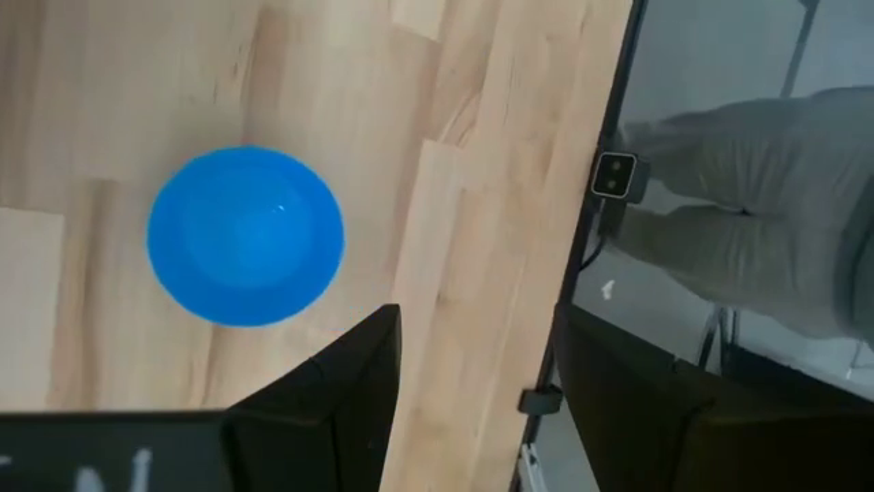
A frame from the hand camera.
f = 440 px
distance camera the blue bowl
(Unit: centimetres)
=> 32.4 cm
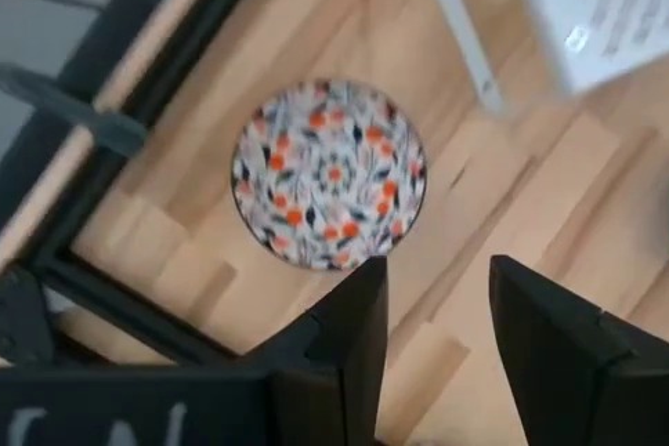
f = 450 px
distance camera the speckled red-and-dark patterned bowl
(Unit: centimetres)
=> 32.4 cm
